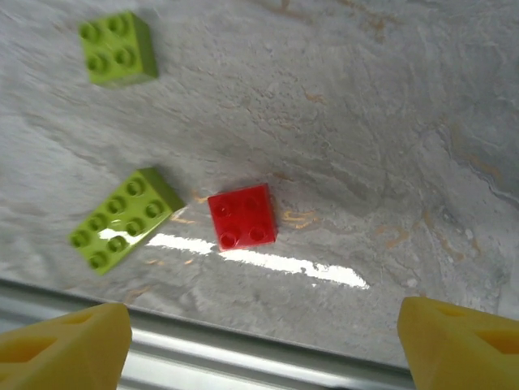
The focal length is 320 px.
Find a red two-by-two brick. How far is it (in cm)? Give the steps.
Location: (242, 216)
Edges: (213, 224), (273, 212)
Span in the image = sqrt((273 - 213)^2 + (224 - 212)^2) = 61 px
True span ≈ 3.3 cm
Depth = focal length * true span / span in the image = 320 * 3.3 / 61 = 17.3 cm
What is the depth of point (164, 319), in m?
0.213
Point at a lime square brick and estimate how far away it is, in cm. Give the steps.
Location: (117, 47)
Edges: (84, 56), (151, 43)
Span in the image = sqrt((151 - 84)^2 + (56 - 43)^2) = 68 px
True span ≈ 3.6 cm
Depth = focal length * true span / span in the image = 320 * 3.6 / 68 = 16.9 cm
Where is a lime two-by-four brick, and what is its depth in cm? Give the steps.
Location: (122, 218)
Edges: (82, 255), (167, 182)
Span in the image = sqrt((167 - 82)^2 + (255 - 182)^2) = 112 px
True span ≈ 6.6 cm
Depth = focal length * true span / span in the image = 320 * 6.6 / 112 = 18.9 cm
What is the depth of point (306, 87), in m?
0.174
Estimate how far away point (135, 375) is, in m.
0.219
